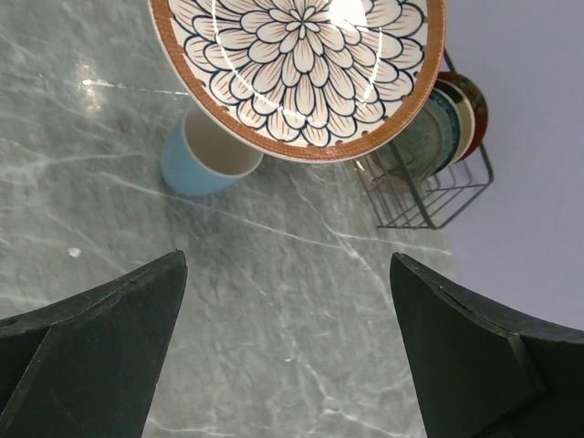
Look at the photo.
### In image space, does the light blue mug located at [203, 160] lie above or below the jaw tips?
above

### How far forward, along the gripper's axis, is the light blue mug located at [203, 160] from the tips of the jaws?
15.5 centimetres

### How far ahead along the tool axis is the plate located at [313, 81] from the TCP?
16.3 centimetres

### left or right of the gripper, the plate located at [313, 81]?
right

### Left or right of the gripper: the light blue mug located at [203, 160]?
left

